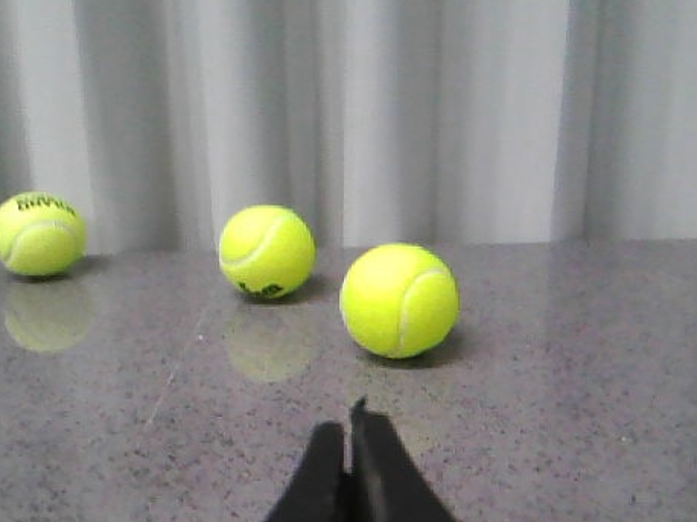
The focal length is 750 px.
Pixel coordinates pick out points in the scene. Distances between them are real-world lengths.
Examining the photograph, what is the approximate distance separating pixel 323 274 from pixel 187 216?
161mm

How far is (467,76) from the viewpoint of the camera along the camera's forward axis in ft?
2.113

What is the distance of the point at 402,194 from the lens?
2.168 ft

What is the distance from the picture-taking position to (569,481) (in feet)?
1.044

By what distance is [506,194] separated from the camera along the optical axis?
0.668 metres

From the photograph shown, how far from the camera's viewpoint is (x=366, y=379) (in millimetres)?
411

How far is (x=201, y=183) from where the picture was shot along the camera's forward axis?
0.661 metres

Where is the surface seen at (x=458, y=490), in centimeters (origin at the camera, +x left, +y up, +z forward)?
(-4.6, -9.5, 31.1)

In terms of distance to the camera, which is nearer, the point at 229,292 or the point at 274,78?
the point at 229,292

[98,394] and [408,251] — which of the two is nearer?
[98,394]

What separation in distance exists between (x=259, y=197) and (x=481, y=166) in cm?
19.8

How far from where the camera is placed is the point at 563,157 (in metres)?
0.655

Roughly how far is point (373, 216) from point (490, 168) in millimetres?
112

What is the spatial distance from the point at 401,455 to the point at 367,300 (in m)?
0.311

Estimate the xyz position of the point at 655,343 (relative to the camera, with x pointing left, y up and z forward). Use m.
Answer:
(-0.186, -0.050, 0.459)

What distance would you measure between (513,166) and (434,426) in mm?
354

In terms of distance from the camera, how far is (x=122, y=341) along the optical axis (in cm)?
46.5

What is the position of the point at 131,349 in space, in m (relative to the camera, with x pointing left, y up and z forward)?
(0.131, -0.053, 0.452)

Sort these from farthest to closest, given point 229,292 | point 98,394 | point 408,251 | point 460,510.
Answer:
point 229,292 > point 408,251 > point 98,394 > point 460,510

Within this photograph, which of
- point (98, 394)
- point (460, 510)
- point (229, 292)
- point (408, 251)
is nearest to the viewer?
point (460, 510)

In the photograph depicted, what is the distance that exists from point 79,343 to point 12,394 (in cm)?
7.0

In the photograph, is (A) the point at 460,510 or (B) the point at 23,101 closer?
(A) the point at 460,510

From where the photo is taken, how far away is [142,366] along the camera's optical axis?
0.431 meters
